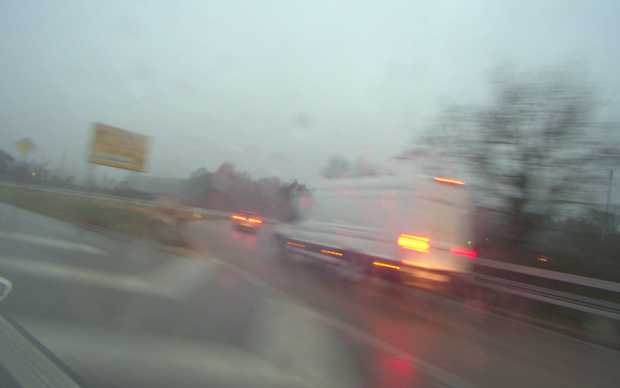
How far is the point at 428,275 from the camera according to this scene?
6.24 metres

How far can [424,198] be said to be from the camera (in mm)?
6567

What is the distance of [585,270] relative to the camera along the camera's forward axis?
33.2ft

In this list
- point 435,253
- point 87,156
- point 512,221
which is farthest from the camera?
point 512,221

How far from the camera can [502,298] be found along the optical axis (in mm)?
11730

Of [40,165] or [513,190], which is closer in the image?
[40,165]

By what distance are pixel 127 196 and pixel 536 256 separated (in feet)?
43.6

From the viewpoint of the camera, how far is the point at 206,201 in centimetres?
988

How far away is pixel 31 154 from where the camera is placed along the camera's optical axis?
1454 cm

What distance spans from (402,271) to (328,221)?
2961 millimetres

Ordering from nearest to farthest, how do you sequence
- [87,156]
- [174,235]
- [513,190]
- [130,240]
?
[130,240], [174,235], [87,156], [513,190]

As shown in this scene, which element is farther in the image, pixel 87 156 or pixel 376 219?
pixel 87 156

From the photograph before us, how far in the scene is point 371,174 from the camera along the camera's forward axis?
7.85 meters

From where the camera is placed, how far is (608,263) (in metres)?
9.53

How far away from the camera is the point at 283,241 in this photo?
414 inches

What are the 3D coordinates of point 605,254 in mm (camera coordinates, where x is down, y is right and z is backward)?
(1501, 8924, -9665)

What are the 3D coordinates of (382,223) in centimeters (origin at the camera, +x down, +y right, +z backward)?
(46, 164, -735)

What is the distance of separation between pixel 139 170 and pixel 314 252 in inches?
434

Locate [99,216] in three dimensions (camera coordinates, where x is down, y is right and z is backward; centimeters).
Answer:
(45, -721, -1083)

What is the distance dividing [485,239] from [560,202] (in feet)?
10.3

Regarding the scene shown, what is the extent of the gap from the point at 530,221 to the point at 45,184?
23.1 m

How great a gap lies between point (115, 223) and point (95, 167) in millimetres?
5205

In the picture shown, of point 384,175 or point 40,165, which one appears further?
point 40,165
